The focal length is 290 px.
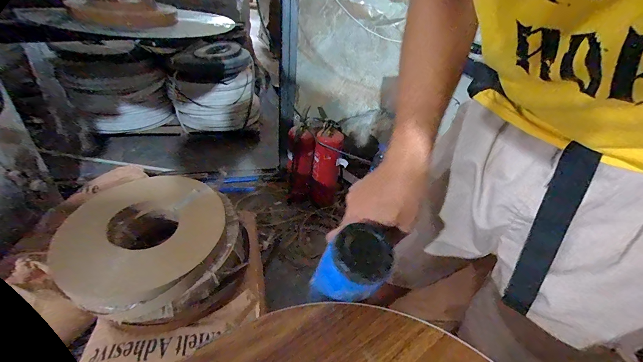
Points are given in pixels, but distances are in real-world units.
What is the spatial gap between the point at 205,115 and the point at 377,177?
1.583 metres

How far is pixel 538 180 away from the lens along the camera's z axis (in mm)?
352

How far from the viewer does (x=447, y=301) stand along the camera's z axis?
73.5 centimetres

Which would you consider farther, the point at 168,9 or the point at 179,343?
the point at 168,9

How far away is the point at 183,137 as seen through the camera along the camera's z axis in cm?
175.9

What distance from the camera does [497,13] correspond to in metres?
0.244

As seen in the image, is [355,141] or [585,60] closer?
[585,60]

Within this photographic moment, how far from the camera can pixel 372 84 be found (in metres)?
1.506

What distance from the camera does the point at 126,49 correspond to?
1.457m

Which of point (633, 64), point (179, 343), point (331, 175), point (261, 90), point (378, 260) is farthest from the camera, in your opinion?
point (261, 90)

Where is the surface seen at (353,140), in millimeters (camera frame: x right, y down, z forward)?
(182, -226, 1614)

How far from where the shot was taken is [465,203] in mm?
453

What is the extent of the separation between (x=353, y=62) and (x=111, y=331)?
138.3 cm

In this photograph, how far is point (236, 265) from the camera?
78.4 cm

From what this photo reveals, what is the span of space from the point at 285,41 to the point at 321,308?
4.051ft

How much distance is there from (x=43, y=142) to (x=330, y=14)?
1483 mm

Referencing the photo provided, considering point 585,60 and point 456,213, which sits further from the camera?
point 456,213

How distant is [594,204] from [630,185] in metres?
0.035

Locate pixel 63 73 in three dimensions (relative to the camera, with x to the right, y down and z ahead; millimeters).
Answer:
(-1202, -504, 1332)

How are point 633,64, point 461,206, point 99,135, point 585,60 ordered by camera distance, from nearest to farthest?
point 633,64
point 585,60
point 461,206
point 99,135

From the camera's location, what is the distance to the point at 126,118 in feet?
5.266

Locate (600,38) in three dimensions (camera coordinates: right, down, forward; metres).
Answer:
(0.185, -0.094, 0.190)

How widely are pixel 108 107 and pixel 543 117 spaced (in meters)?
1.817
